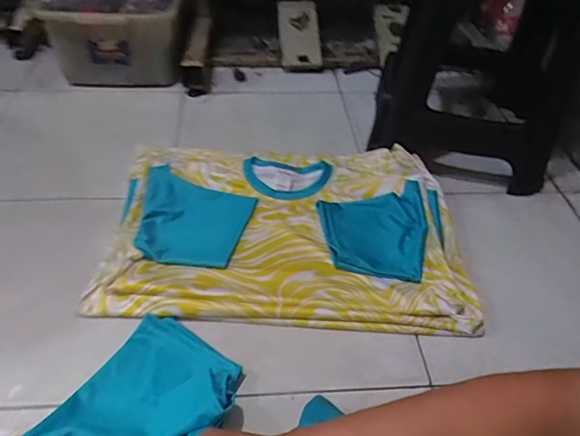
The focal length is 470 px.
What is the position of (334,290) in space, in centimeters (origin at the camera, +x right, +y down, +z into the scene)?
(6.9, 11.2, 72.5)

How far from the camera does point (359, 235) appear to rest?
0.796 m

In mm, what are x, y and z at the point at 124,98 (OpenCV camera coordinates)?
(-391, -282, 1111)

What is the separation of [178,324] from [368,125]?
25.09 inches

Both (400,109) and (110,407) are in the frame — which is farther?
(400,109)

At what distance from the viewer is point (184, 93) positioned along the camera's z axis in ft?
3.688

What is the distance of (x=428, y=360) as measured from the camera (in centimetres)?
68.1

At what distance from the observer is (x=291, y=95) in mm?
1148

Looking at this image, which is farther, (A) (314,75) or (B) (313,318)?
(A) (314,75)

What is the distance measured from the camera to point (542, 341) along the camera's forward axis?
69.4 centimetres

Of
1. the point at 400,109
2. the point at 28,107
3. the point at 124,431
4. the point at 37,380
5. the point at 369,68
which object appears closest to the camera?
the point at 124,431

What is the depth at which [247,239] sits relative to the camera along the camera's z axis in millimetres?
805

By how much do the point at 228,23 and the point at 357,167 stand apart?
2.145 ft

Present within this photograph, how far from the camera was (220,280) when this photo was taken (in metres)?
0.723

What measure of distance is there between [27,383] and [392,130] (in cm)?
73.5

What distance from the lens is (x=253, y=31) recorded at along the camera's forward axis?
1.280 meters

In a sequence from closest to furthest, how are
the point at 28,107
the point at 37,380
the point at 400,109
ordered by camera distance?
the point at 37,380 < the point at 400,109 < the point at 28,107

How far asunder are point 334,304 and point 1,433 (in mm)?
455

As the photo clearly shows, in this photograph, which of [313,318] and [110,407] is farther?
[313,318]

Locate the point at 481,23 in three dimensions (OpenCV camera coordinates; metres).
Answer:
(0.407, -0.413, 1.001)

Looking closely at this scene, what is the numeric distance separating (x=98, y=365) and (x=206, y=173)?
392 mm

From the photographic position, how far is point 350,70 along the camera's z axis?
47.24 inches

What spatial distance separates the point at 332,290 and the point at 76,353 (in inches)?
15.01
